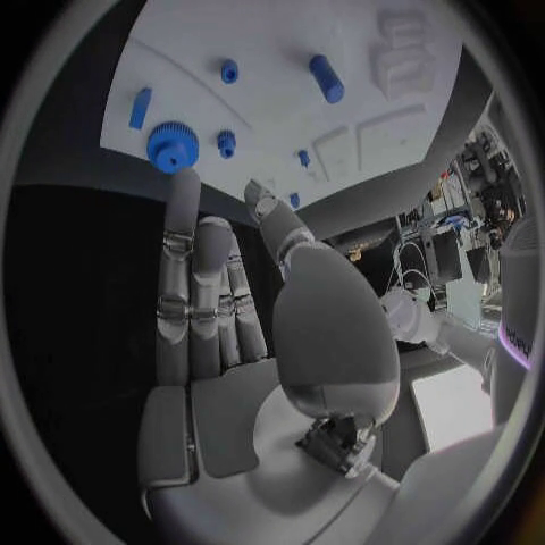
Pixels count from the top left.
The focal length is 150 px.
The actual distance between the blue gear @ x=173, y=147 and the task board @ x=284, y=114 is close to 11.7cm.
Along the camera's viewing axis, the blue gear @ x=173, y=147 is 11.7cm out.
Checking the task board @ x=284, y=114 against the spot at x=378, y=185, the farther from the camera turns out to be the spot at x=378, y=185.
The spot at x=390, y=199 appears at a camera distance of 39.5cm.
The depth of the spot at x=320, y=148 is 18.3cm.
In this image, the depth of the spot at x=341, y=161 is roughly 21.2cm.
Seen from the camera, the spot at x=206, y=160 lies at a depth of 16.5cm.
